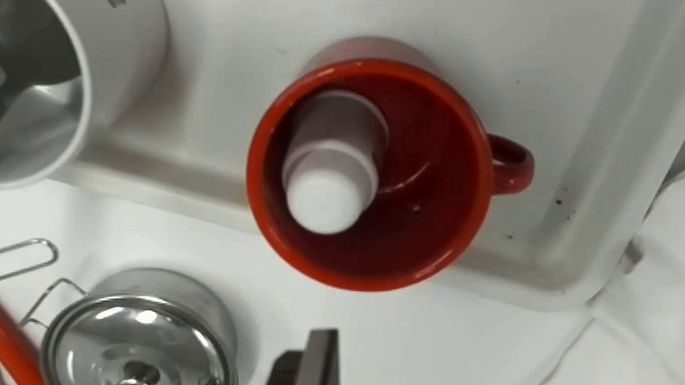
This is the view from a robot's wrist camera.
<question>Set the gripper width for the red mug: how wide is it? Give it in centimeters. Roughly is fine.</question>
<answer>Around 9 cm.</answer>
